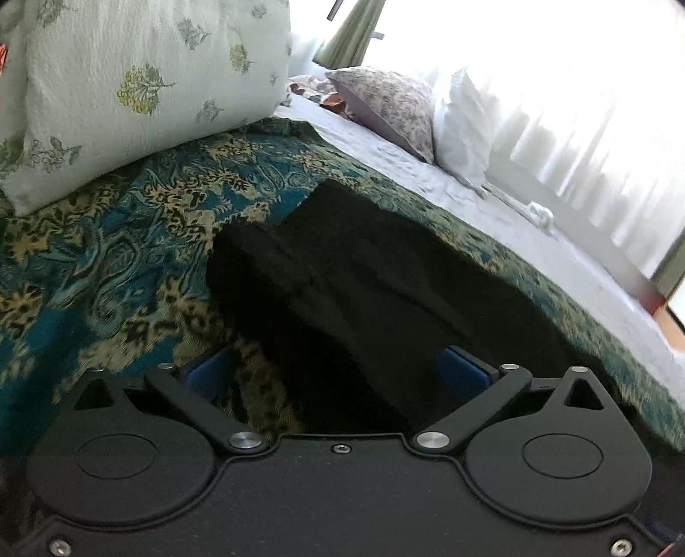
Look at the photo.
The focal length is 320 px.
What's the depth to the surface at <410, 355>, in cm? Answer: About 15.3 centimeters.
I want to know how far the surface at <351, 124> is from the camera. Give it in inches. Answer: About 34.3 inches.
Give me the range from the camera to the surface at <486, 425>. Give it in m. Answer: About 0.065 meters.
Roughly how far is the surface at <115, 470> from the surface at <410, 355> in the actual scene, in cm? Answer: About 13.7 centimeters.
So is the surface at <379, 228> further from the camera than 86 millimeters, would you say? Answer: Yes.
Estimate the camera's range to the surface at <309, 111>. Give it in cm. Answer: About 81.8 centimeters.
